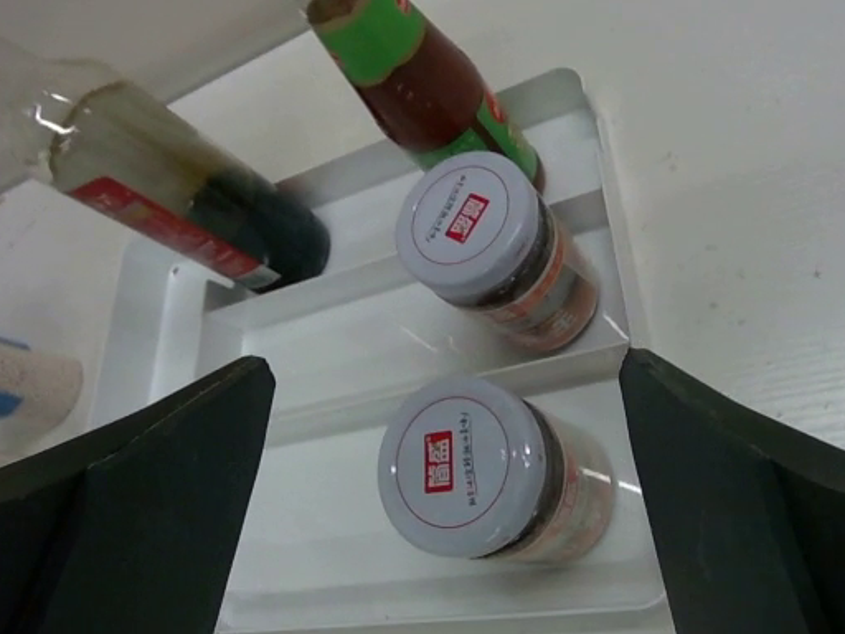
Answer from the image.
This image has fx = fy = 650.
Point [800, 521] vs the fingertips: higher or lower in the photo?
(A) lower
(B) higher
A
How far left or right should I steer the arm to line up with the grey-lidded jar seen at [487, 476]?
0.5 inches right
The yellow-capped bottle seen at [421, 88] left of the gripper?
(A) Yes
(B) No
A
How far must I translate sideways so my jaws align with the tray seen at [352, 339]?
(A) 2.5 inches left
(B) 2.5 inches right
A
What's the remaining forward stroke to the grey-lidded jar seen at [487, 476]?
0.3 inches
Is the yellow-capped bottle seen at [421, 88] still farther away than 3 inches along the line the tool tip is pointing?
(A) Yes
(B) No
A
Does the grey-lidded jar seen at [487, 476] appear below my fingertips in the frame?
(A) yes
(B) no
A
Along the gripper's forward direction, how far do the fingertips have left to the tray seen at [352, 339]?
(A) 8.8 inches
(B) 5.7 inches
B
